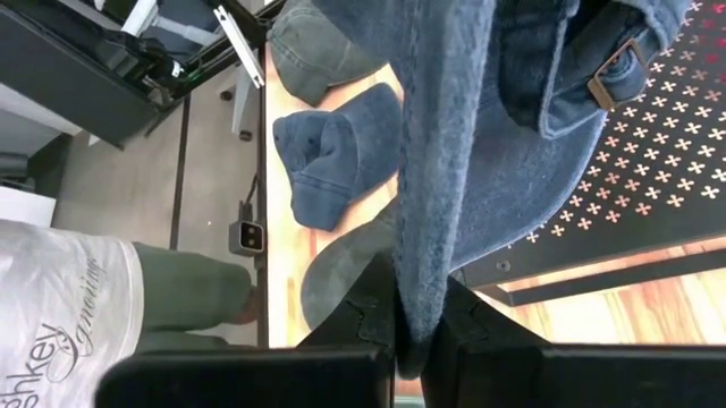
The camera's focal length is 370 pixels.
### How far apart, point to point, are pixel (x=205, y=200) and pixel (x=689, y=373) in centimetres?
251.0 cm

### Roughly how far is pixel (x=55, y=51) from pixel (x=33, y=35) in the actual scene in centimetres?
12.8 cm

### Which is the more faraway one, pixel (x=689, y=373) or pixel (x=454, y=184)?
pixel (x=454, y=184)

